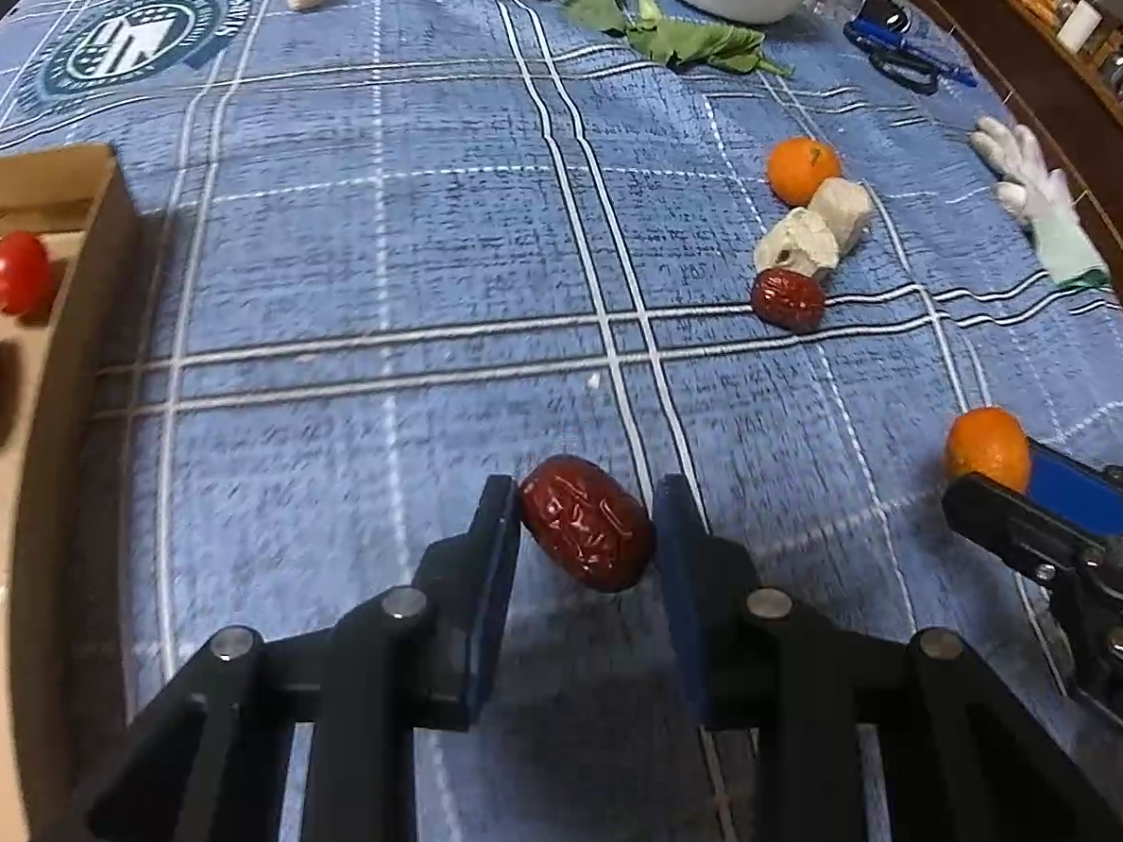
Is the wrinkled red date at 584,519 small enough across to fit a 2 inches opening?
yes
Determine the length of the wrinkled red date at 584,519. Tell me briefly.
around 1.2 inches
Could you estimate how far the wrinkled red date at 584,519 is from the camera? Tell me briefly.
Its depth is about 4.2 inches.
